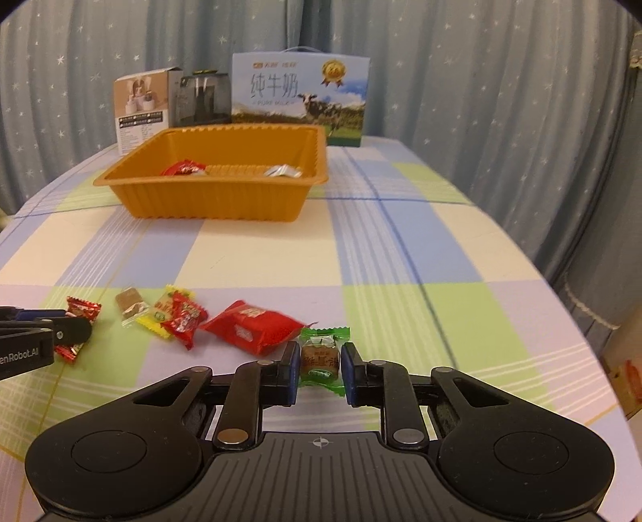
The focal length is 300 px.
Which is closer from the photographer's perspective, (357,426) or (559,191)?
(357,426)

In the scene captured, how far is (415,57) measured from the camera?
2.038 ft

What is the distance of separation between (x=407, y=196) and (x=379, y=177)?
0.072 meters

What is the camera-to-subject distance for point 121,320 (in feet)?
0.661

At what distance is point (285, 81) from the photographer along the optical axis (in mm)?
499

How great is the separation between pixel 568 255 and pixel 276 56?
1.346 metres

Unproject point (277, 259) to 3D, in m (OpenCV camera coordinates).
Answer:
(-0.042, -0.017, 0.279)

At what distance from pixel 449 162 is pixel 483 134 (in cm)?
19.4

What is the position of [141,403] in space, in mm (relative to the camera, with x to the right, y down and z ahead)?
(-50, 35, 67)

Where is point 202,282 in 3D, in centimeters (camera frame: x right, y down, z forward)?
(-10.4, 0.4, 24.7)

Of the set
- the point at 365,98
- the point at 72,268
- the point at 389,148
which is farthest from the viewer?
the point at 389,148

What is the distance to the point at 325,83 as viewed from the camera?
51.1 cm

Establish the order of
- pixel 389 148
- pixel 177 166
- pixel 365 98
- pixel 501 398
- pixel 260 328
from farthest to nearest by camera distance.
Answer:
pixel 389 148, pixel 365 98, pixel 177 166, pixel 260 328, pixel 501 398

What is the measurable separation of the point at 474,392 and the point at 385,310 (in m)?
0.163

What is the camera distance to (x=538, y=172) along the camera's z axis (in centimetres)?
82.4

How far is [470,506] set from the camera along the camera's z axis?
3.5 centimetres

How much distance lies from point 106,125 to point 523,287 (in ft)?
3.561

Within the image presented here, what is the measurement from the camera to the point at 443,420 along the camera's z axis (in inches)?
2.81

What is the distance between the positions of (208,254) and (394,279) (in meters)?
0.178

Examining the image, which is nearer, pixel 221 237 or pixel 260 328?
pixel 260 328

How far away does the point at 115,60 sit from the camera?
53.1 centimetres

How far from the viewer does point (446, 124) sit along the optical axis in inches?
29.42
